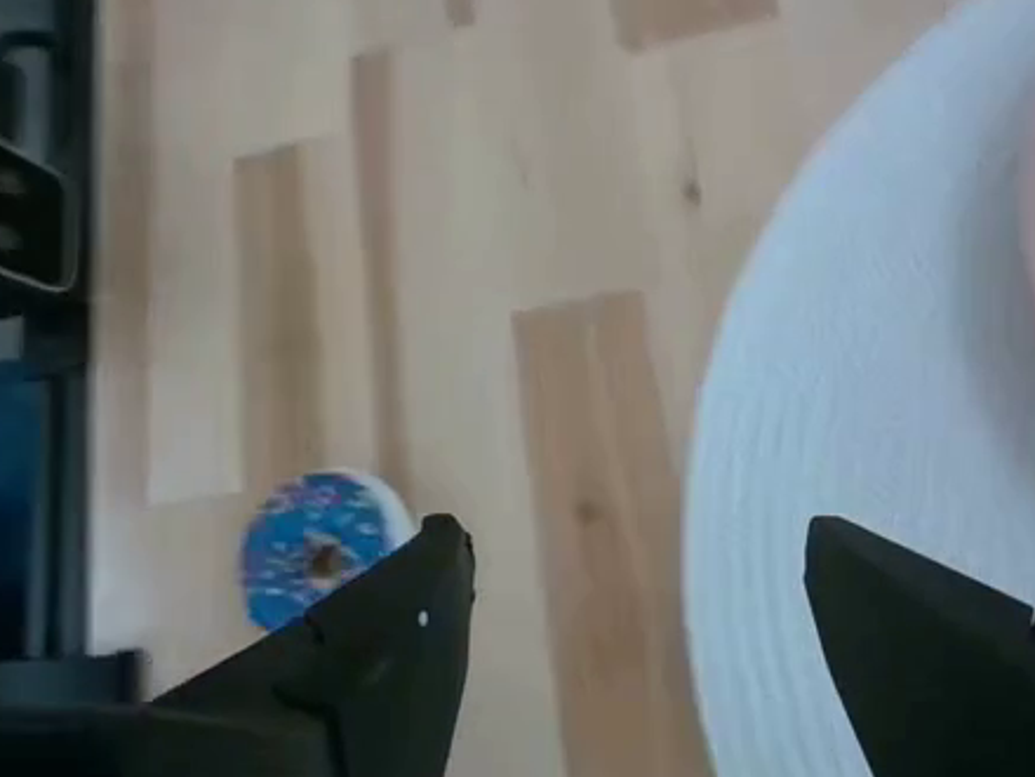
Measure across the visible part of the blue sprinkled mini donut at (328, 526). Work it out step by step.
Real size ≈ 4.4 cm
Edge pixels: (244, 584), (384, 485)
Apparent size = √((384 - 244)² + (584 - 485)²) = 171 px
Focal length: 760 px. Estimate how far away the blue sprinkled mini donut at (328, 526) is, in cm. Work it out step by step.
Depth = focal length · real size / apparent size = 760 · 4.4 / 171 = 19.6 cm
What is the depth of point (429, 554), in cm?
9.2
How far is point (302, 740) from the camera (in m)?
0.053
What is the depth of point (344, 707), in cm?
6.0
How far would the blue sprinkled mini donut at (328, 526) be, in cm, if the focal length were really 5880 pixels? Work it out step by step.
Depth = focal length · real size / apparent size = 5880 · 4.4 / 171 = 151.3 cm
